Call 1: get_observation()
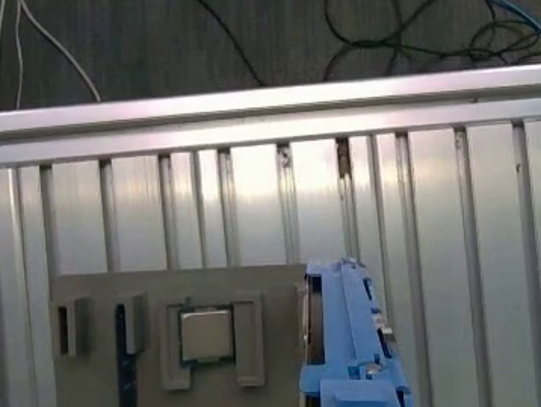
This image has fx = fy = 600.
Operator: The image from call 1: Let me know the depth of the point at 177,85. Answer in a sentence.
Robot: Along the camera's viewing axis, the point at 177,85 is 1.280 m out.
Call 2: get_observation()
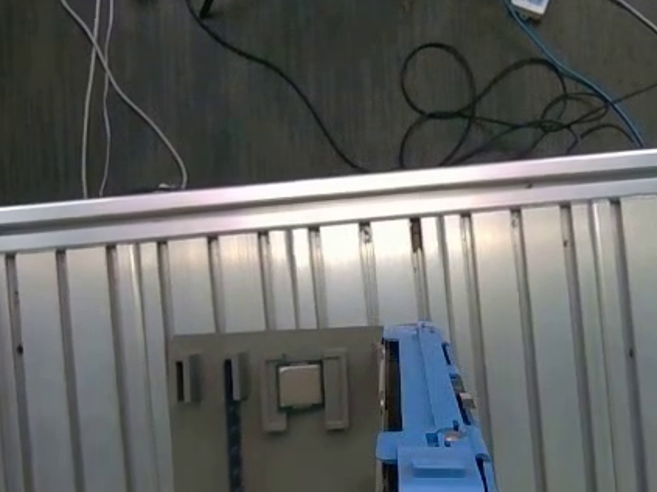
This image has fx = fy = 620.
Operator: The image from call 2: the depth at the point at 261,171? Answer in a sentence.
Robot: In camera coordinates, the point at 261,171 has a depth of 1.370 m.
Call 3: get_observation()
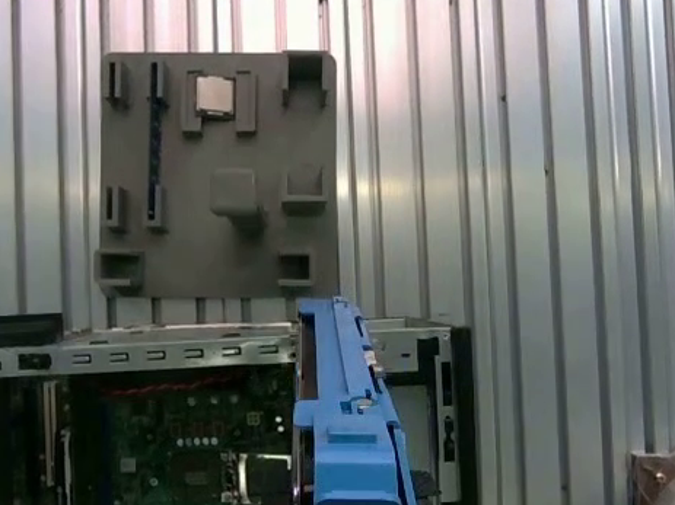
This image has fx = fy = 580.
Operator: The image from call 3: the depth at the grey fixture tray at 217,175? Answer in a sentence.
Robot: The distance from the camera to the grey fixture tray at 217,175 is 0.371 m.
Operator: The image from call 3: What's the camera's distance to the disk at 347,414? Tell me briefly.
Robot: The depth at the disk at 347,414 is 0.153 m.
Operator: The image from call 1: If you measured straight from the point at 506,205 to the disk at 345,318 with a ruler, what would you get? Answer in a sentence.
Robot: The segment joining the point at 506,205 and the disk at 345,318 has a length of 0.243 m.
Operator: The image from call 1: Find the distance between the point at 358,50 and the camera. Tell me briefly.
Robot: The depth of the point at 358,50 is 1.265 m.
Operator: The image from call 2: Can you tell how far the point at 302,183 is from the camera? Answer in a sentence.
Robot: The distance between the lens and the point at 302,183 is 0.495 m.
